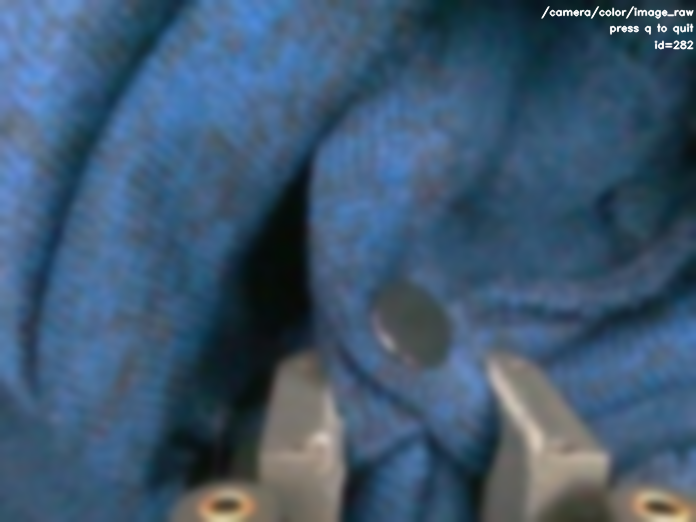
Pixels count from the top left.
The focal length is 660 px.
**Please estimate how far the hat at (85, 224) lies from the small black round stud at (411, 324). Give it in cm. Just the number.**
5

